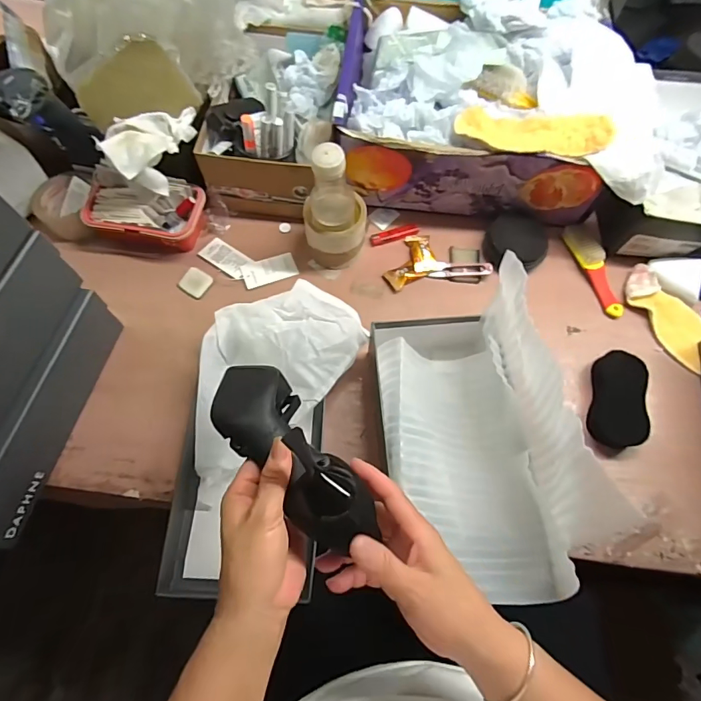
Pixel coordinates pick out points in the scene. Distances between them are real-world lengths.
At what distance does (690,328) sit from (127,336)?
0.797 metres

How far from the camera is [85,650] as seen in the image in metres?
1.047

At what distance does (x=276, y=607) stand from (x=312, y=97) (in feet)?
2.224

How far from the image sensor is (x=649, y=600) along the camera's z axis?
2.334ft

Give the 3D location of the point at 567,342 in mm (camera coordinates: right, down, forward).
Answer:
(313, -12, 630)

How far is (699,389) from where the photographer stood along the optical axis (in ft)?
1.962

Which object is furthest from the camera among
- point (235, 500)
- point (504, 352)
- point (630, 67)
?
point (630, 67)

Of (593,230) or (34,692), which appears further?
(34,692)

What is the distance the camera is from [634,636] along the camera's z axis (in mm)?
677

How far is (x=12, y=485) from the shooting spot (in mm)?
490

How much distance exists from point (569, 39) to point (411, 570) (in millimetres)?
702

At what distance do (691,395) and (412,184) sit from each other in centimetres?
48.9

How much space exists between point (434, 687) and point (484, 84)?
0.711 meters

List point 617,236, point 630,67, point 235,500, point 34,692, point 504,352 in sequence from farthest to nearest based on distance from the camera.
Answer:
point 34,692
point 617,236
point 630,67
point 504,352
point 235,500

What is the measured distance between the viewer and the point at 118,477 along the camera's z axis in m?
0.541

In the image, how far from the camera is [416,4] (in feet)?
2.225

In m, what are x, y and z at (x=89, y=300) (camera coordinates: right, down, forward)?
(-0.323, -0.063, 0.544)

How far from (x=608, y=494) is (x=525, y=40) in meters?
0.622

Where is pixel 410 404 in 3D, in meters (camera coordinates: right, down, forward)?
(0.070, 0.062, 0.507)

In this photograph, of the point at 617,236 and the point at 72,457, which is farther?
the point at 617,236

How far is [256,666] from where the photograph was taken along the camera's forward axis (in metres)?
0.297

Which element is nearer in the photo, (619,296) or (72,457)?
(72,457)

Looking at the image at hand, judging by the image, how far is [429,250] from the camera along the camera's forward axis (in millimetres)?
667
